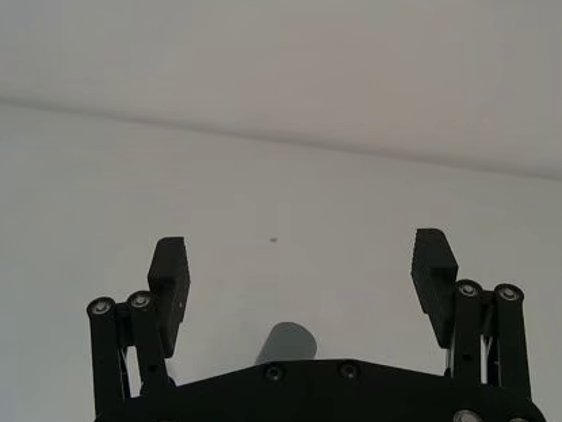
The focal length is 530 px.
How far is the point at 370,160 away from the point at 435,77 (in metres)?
0.085

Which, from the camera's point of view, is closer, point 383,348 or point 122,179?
point 383,348

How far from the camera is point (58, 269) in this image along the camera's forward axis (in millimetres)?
342

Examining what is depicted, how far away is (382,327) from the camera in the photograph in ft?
0.994

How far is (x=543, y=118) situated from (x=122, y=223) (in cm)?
32.1

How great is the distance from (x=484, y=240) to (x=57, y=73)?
426mm

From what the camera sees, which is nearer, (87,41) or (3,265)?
(3,265)

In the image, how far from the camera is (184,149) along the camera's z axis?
1.515 ft

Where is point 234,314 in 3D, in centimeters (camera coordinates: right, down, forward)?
(-2.6, 5.9, 30.6)

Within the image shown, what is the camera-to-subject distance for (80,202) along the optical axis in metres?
0.398

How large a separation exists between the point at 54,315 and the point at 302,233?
6.42 inches

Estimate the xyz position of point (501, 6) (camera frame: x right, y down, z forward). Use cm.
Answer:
(15.3, -14.3, 36.0)

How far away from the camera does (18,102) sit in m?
0.558

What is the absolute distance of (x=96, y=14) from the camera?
0.472 m

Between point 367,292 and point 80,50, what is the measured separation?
0.362 metres

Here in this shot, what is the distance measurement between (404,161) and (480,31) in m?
0.118

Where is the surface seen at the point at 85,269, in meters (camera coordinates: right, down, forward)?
(-0.124, 0.037, 0.339)

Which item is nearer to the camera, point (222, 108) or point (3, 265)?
point (3, 265)

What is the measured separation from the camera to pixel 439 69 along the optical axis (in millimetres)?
398

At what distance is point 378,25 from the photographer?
392 mm

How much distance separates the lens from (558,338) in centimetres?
29.1
